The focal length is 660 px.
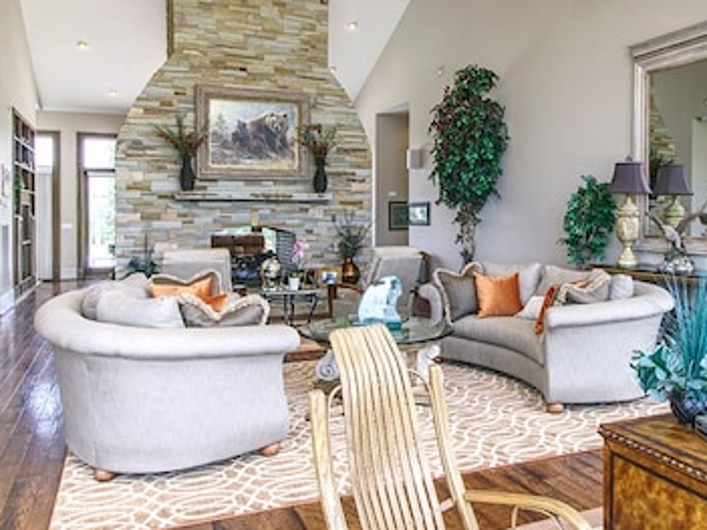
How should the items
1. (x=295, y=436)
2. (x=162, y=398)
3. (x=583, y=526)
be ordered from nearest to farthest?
(x=583, y=526) → (x=162, y=398) → (x=295, y=436)

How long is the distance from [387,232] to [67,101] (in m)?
6.34

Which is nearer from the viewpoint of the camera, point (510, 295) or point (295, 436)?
point (295, 436)

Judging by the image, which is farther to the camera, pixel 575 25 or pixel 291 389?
pixel 575 25

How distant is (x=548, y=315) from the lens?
4082 mm

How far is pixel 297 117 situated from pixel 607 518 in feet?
24.2

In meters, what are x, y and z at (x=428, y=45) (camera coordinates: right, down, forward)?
(1.15, -3.36, 9.88)

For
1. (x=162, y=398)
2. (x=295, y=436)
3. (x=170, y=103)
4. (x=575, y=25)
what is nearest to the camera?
(x=162, y=398)

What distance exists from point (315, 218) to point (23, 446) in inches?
219

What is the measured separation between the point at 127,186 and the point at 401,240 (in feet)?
17.9

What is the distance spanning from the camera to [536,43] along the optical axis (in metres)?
7.38

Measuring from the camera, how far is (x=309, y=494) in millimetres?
3137

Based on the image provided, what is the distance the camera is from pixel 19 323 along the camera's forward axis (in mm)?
7858

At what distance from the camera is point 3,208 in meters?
8.65

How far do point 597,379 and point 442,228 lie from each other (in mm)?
5633

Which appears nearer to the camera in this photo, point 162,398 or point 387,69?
point 162,398

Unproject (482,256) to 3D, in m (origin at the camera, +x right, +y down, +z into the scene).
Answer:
(1.72, -0.12, 8.70)

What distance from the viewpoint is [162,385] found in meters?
3.23

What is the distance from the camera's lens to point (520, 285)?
5.54m

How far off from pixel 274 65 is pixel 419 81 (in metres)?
2.54

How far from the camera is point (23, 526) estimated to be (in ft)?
9.48

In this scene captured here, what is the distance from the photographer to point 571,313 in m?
4.07

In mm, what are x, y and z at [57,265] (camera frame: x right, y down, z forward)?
(-5461, -36, 12909)
